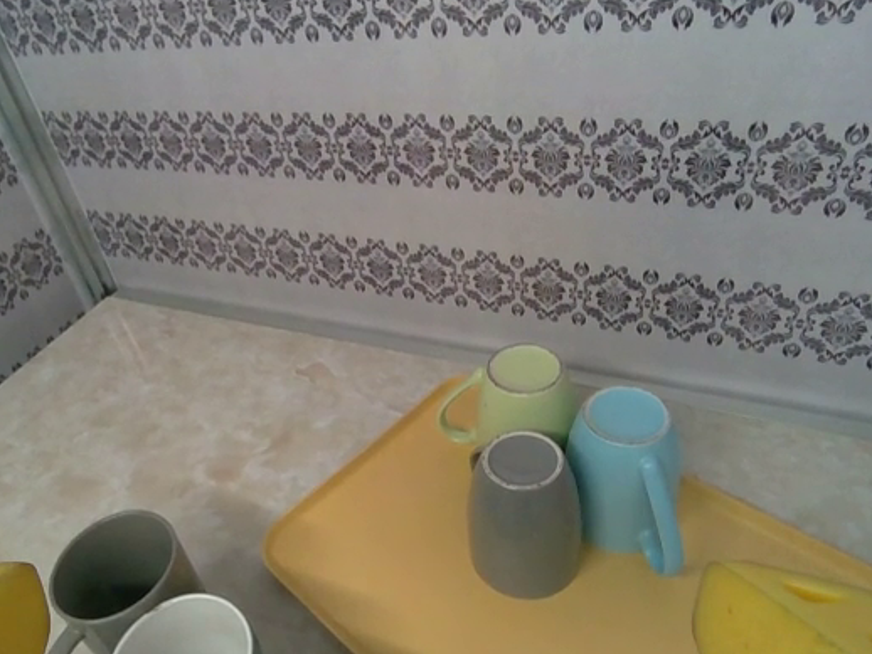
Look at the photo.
If a line-scan sensor read this frame column by column starting from the left edge, which would it capture first, the dark grey mug at pixel (123,580) or the green mug at pixel (527,394)?
the dark grey mug
If the photo were rotated 90 degrees clockwise, which would be further right: the dark grey mug at pixel (123,580) or the light blue mug at pixel (620,464)?
the light blue mug
A robot computes the horizontal offset from the green mug at pixel (527,394) to the dark grey mug at pixel (123,580) in image pixels, with x increasing rightward. Is that offset negative or positive?
negative
In the camera's view, would moving the gripper a little to the left bring it sideways nearer to the light blue mug at pixel (620,464)?
no
